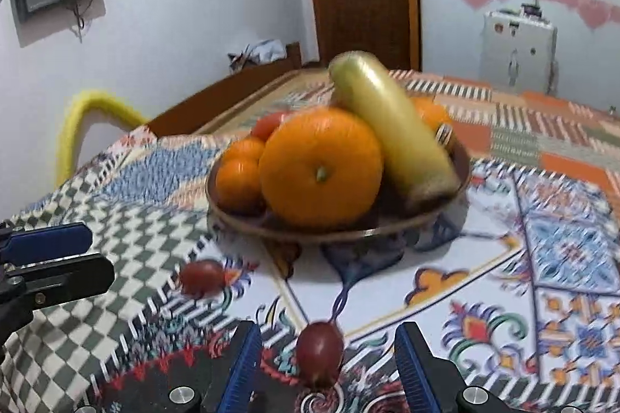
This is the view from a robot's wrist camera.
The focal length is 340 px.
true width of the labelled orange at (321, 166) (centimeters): 6.3
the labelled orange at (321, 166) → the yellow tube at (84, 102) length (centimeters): 135.2
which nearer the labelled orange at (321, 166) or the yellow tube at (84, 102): labelled orange
